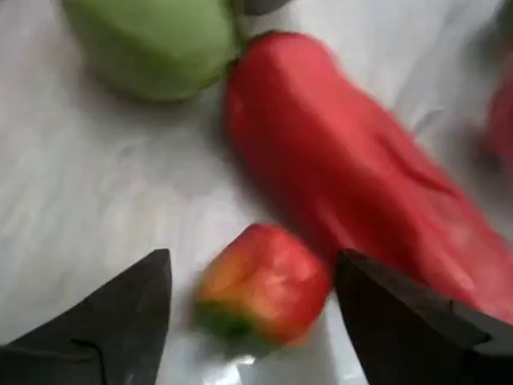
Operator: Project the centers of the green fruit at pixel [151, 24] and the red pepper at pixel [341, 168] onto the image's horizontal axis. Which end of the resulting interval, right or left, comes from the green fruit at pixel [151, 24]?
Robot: left
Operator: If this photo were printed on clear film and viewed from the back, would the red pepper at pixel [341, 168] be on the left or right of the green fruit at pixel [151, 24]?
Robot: left
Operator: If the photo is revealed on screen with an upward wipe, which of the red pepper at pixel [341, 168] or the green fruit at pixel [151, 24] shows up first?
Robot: the red pepper
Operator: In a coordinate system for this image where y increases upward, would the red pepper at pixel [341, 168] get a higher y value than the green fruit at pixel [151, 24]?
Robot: no
